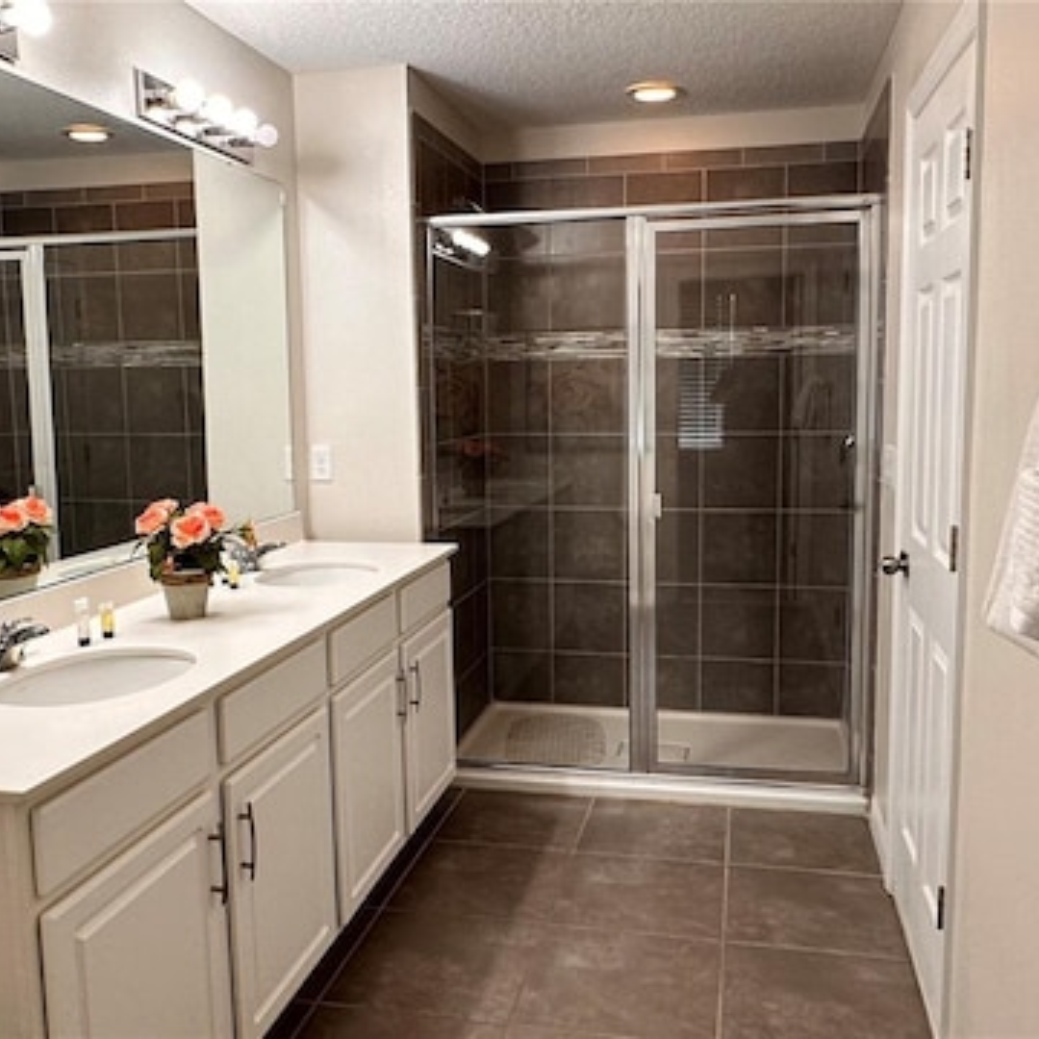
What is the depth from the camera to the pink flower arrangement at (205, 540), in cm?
240.6
